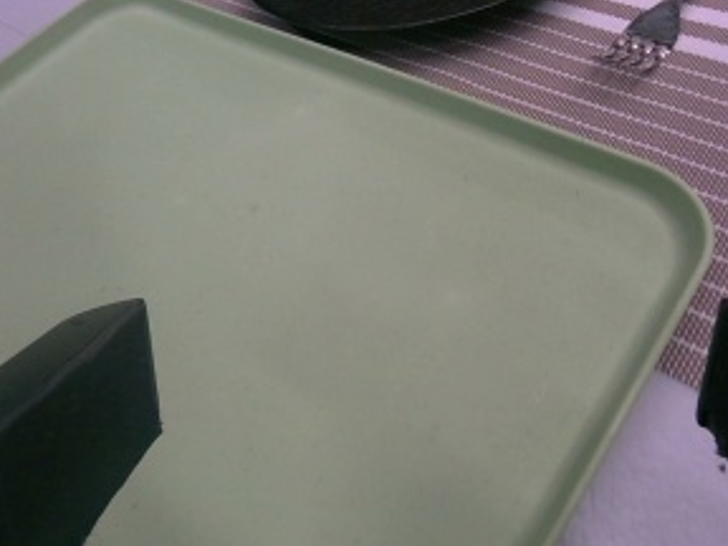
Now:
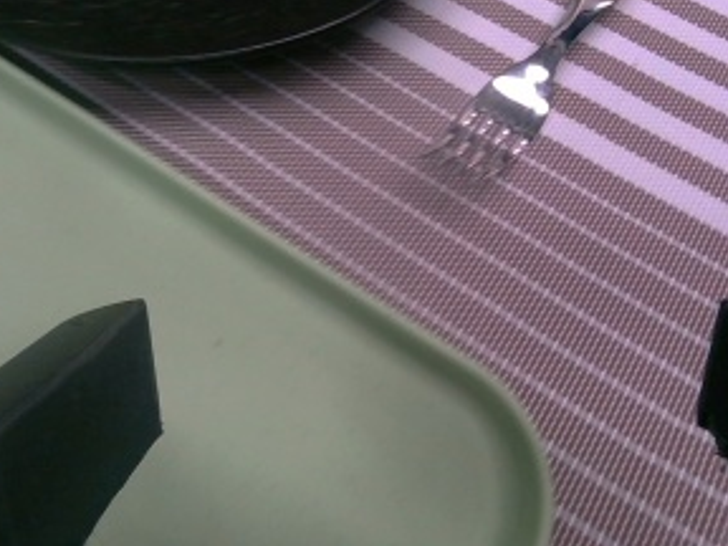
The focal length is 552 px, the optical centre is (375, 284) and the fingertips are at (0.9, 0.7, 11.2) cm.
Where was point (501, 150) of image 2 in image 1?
[651, 57]
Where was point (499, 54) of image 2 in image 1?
[635, 8]
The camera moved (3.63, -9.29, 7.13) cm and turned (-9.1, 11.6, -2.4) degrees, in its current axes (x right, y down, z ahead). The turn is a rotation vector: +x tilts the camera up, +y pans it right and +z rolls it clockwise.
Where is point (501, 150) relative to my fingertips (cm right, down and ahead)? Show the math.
Match in image 1: (651, 57)
Lens distortion: small
Without the rotation = (651, 57) rotated by (9.1, -11.6, 2.4) degrees = (548, -20)
Shift in y = -20 - 150 = -170 px
Pixels from centre = -20 - 284 = -304 px
Depth = (focal length * move down - pixels from centre * move ahead) / shift = (552 * (-9.29) - (-304) * 7.13) / (-170) = (-5128.08 - (-2167.52)) / (-170) = -2960.56 / (-170) = 17.4 cm
Right of the camera = (x - centre x) * depth / focal length = (501 - 375) * 17.4 / 552 = 4.0 cm
Down from the camera = (y - centre y) * depth / focal length = (150 - 284) * 17.4 / 552 = -4.2 cm
From the fingertips = (right, down, depth) - fingertips = (4.0, -4.2, 17.4) - (0.9, 0.7, 11.2) = (3.1, -4.9, 6.2) cm
Would closing now pinch that exact spot? no
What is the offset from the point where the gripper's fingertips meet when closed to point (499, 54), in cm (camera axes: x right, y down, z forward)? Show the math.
Match in image 1: (635, 8)
Lens distortion: small
Without the rotation = (635, 8) rotated by (9.1, -11.6, 2.4) degrees = (539, -76)
Shift in y = -76 - 54 = -130 px
Pixels from centre = -76 - 284 = -360 px
Depth = (focal length * move down - pixels from centre * move ahead) / shift = (552 * (-9.29) - (-360) * 7.13) / (-130) = (-5128.08 - (-2566.8)) / (-130) = -2561.28 / (-130) = 19.7 cm
Right of the camera = (x - centre x) * depth / focal length = (499 - 375) * 19.7 / 552 = 4.4 cm
Down from the camera = (y - centre y) * depth / focal length = (54 - 284) * 19.7 / 552 = -8.2 cm
From the fingertips = (right, down, depth) - fingertips = (4.4, -8.2, 19.7) - (0.9, 0.7, 11.2) = (3.5, -8.9, 8.5) cm
Would closing now pinch that exact spot? no
